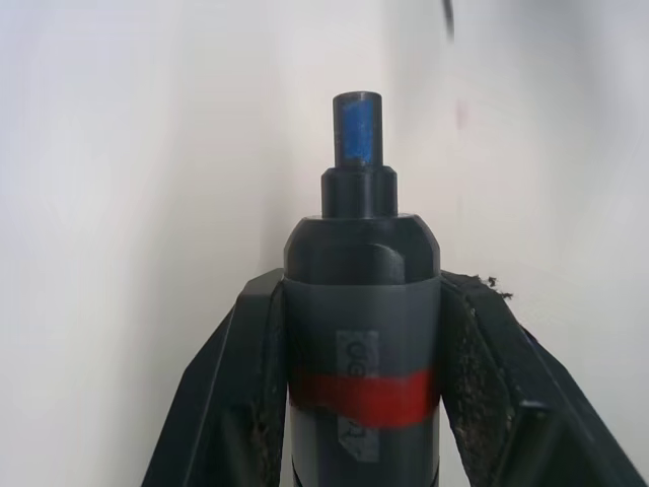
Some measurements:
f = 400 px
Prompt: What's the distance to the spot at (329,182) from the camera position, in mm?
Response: about 81 mm

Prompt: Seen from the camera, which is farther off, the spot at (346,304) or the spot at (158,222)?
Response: the spot at (158,222)

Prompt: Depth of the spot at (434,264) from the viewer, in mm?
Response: about 78 mm

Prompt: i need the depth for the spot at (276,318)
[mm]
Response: about 75 mm

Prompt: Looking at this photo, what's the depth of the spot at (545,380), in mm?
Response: about 60 mm

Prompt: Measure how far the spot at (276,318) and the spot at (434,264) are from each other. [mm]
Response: about 32 mm

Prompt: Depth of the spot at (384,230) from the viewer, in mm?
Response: about 75 mm

